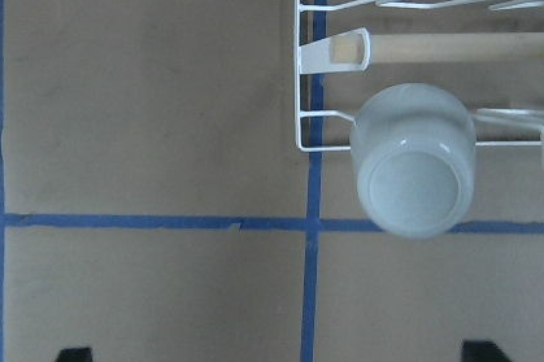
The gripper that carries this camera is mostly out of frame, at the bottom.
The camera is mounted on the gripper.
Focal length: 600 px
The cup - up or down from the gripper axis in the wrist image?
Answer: From the wrist cam's viewpoint, getting the tool on the cup means going up.
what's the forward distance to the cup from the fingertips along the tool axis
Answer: The approach depth from the fingertips to the cup is about 15.3cm.
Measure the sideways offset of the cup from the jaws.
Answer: The left/right gap between the gripper fingers and the cup measures 8.1cm right.
